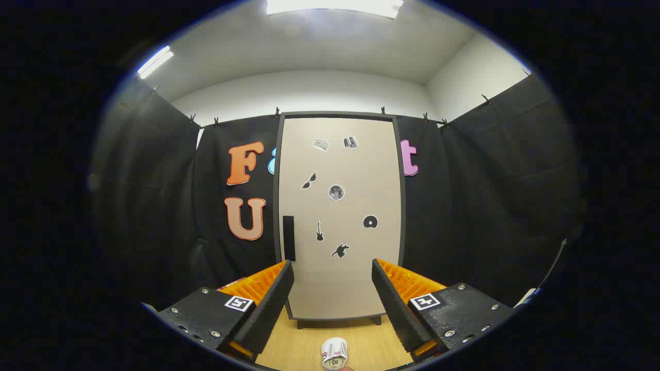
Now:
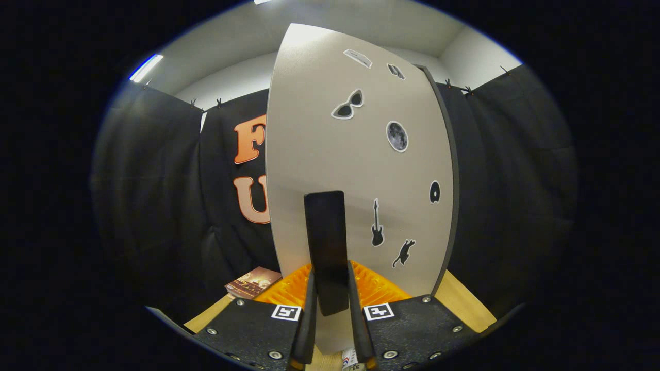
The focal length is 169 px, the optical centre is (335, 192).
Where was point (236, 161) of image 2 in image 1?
[228, 182]
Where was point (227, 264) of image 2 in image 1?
[212, 273]
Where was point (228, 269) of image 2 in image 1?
[213, 278]
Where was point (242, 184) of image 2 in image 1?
[232, 203]
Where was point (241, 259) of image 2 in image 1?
[225, 271]
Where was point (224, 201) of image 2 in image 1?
[214, 216]
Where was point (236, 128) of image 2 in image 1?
[230, 150]
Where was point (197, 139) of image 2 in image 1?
[193, 155]
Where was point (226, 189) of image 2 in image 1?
[216, 206]
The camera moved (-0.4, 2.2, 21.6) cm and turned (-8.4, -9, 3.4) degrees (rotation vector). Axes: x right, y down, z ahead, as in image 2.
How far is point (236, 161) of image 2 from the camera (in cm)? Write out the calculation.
Same point in image 1: (228, 182)
Lens distortion: too large to triangulate
Depth by eye ≈ 80.4 cm
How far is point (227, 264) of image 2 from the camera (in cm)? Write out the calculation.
Same point in image 1: (212, 273)
Lens distortion: too large to triangulate
Depth by eye ≈ 77.6 cm
